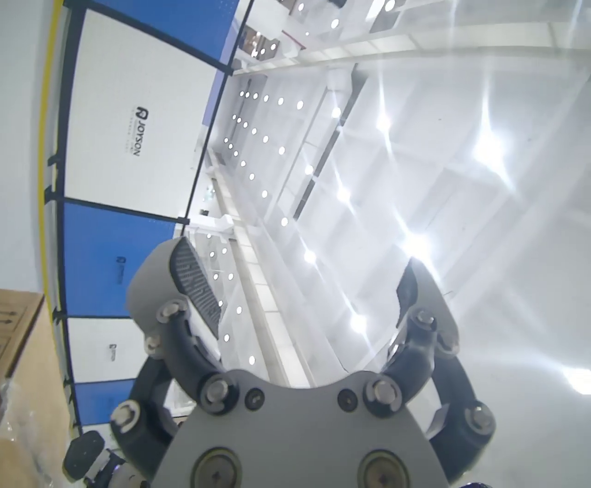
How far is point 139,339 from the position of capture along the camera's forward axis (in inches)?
109.83

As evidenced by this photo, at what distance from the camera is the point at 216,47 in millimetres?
1651

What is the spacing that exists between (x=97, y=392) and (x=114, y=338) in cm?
114.7

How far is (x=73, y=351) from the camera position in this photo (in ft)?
8.223

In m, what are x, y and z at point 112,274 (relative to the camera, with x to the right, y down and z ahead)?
(-2.007, 0.323, 2.260)

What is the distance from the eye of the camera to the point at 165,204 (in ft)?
6.979

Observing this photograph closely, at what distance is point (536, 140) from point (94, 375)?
8482 millimetres

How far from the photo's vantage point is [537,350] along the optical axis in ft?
11.369

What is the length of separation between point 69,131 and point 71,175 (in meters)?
0.355

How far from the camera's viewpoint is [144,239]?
2210 mm

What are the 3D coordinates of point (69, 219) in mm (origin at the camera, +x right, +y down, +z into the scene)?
(-2091, -218, 1870)

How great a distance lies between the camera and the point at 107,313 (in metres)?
2.463

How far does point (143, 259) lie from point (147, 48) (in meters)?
1.877

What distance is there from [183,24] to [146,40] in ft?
0.954

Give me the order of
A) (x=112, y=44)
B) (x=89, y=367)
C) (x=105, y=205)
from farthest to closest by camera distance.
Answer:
1. (x=89, y=367)
2. (x=105, y=205)
3. (x=112, y=44)

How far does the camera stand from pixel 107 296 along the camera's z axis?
236.0 centimetres

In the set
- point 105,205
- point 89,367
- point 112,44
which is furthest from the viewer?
point 89,367

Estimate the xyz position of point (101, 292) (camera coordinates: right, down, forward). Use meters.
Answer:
(-2.191, 0.535, 2.313)

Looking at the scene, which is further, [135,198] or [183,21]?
[135,198]

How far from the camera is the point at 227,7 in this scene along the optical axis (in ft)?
5.023

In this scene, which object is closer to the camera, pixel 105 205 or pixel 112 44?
pixel 112 44

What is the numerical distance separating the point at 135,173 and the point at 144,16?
1.152 metres

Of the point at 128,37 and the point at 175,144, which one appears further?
the point at 175,144
